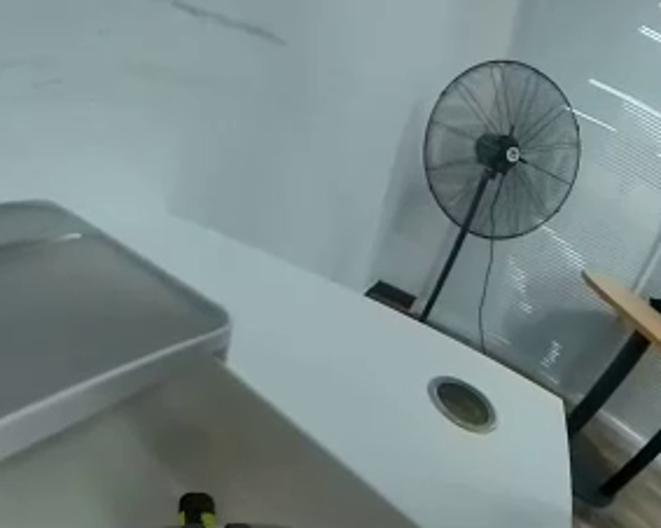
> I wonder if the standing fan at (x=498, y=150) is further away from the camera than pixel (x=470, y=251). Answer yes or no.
No
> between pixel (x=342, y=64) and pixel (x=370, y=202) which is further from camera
Pixel (x=370, y=202)
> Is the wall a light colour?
Yes, it's pale.
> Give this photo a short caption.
White desk in a bright office corner
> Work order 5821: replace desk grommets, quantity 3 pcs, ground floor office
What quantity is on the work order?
3 pcs
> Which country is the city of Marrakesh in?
Marrakesh is in Morocco.
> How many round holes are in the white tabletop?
There is one round hole in the white tabletop.
